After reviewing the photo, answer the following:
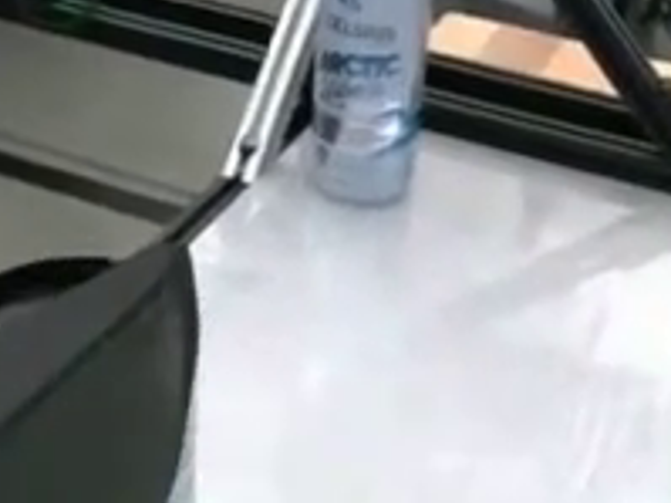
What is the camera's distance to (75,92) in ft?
7.821

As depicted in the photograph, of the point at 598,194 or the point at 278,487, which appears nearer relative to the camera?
the point at 278,487

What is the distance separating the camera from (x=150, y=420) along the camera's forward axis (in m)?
0.097

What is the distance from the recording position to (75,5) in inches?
29.06

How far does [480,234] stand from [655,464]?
0.167 meters

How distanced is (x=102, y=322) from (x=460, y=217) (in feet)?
1.648

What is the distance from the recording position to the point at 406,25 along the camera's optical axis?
53.1 centimetres

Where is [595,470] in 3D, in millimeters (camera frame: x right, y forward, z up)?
(104, 440, -86)

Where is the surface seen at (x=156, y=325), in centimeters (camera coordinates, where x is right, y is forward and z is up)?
(-1.5, 9.7, -0.6)

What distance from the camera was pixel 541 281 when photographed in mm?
541

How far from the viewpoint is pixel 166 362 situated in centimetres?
10.1

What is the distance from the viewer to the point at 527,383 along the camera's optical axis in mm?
480

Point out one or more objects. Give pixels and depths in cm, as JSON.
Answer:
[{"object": "pale can", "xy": [372, 59], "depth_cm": 53.9}]

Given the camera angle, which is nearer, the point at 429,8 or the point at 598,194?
the point at 429,8

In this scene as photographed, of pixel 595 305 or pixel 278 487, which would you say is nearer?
pixel 278 487

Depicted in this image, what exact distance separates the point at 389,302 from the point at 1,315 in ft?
0.932

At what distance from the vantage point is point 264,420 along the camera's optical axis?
45.4 centimetres

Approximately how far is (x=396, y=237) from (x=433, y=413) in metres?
0.127
